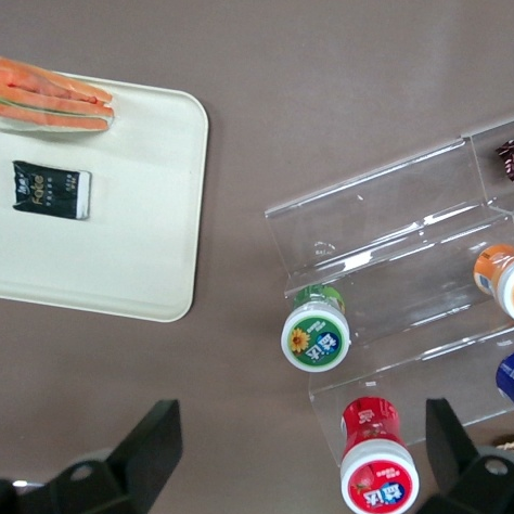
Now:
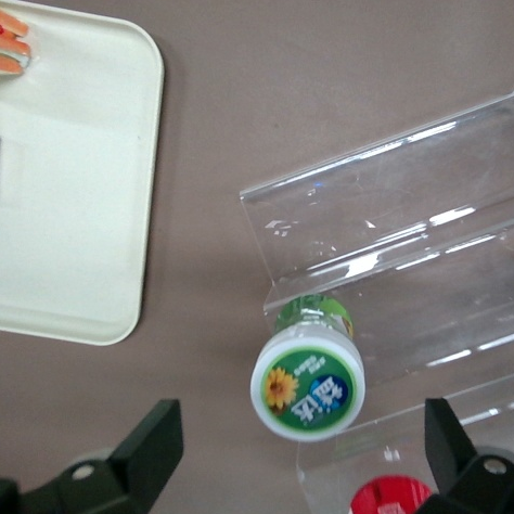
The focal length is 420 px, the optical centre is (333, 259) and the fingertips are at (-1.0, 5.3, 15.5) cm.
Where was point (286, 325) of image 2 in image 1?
[301, 304]
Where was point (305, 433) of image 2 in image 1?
[314, 367]
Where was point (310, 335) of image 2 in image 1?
[316, 309]
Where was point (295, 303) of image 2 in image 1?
[306, 290]
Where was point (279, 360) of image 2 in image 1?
[298, 324]
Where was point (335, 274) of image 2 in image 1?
[333, 270]
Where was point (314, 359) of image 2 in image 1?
[319, 322]
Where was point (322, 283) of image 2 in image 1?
[324, 276]
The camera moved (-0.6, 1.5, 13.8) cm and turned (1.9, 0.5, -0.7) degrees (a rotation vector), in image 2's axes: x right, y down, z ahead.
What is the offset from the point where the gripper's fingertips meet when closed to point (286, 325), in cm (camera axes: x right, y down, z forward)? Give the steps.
Match in image 1: (301, 304)
Lens distortion: small
With the camera's turn undone = (301, 304) rotated by (-1.9, -0.5, 0.7) degrees = (297, 318)
Disparity in x = 297 - 286 = 11 px
Pixels from centre = 297 - 333 = -36 px
Depth = (focal length * move right - pixels from centre * move ahead) / disparity = (420 * (-0.6) - (-36) * 13.8) / 11 = (-252 - (-496.8)) / 11 = 244.8 / 11 = 22.3 cm
Right of the camera = (x - centre x) * depth / focal length = (286 - 333) * 22.3 / 420 = -2.5 cm
Down from the camera = (y - centre y) * depth / focal length = (325 - 259) * 22.3 / 420 = 3.5 cm
From the fingertips = (right, down, depth) - fingertips = (-2.5, 3.5, 22.3) - (-1.0, 5.3, 15.5) = (-1.5, -1.8, 6.8) cm
Between the fingers? no
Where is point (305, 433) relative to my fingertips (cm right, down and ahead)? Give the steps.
Match in image 1: (314, 367)
Lens distortion: small
With the camera's turn undone = (314, 367) rotated by (-1.9, -0.5, 0.7) degrees = (309, 382)
Disparity in y = 382 - 433 = -51 px
Pixels from centre = 382 - 259 = 123 px
Depth = (focal length * move down - pixels from centre * move ahead) / disparity = (420 * 1.5 - 123 * 13.8) / (-51) = (630 - 1697.4) / (-51) = -1067.4 / (-51) = 20.9 cm
Right of the camera = (x - centre x) * depth / focal length = (305 - 333) * 20.9 / 420 = -1.4 cm
Down from the camera = (y - centre y) * depth / focal length = (433 - 259) * 20.9 / 420 = 8.7 cm
From the fingertips = (right, down, depth) - fingertips = (-1.4, 8.7, 20.9) - (-1.0, 5.3, 15.5) = (-0.4, 3.4, 5.4) cm
Between the fingers? no
